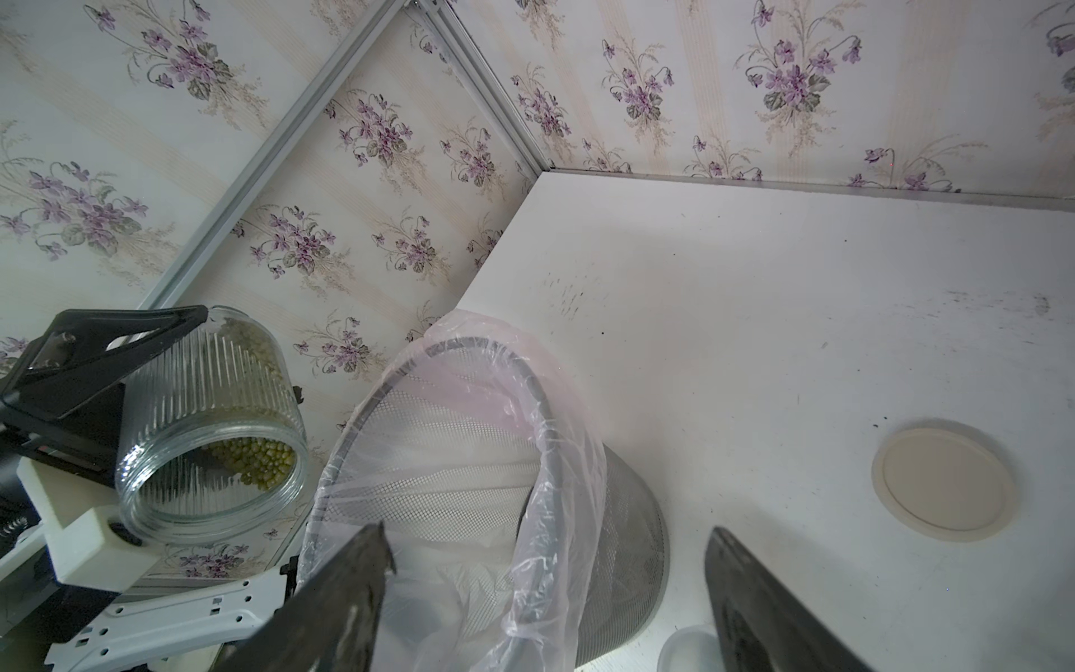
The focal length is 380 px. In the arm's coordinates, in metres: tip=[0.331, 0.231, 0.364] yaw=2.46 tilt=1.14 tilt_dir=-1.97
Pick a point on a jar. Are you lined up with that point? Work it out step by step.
Jar: at (210, 467)
Spot straight below the gripper: (746, 593)
Gap right in the image ≈ -0.213 m
Gap up in the image ≈ 0.046 m
Image right, in the arm's axes = (cos(yaw), sin(yaw)) = (cos(2.46), sin(2.46)) = (-0.777, 0.630)
Image up, in the arm's axes = (-sin(yaw), cos(yaw)) = (-0.630, -0.777)
Move = gap right × image right + gap up × image up = -0.213 × (-0.777, 0.630) + 0.046 × (-0.630, -0.777) = (0.137, -0.170) m
Target = tip + move = (0.331, 0.231) + (0.137, -0.170) = (0.468, 0.061) m
Distance to move = √(0.137² + (-0.170)²) = 0.218 m
Lined up (within 0.02 m)? 0.218 ≥ 0.02, so no
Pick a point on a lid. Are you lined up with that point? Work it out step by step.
Lid: at (942, 484)
Spot straight below the gripper: (746, 593)
Gap right in the image ≈ 0.169 m
Gap up in the image ≈ 0.070 m
Image right, in the arm's axes = (cos(yaw), sin(yaw)) = (cos(2.46), sin(2.46)) = (-0.777, 0.630)
Image up, in the arm's axes = (-sin(yaw), cos(yaw)) = (-0.630, -0.777)
Move = gap right × image right + gap up × image up = 0.169 × (-0.777, 0.630) + 0.070 × (-0.630, -0.777) = (-0.175, 0.052) m
Target = tip + move = (0.331, 0.231) + (-0.175, 0.052) = (0.156, 0.283) m
Distance to move = √((-0.175)² + 0.052²) = 0.183 m
Lined up (within 0.02 m)? 0.183 ≥ 0.02, so no
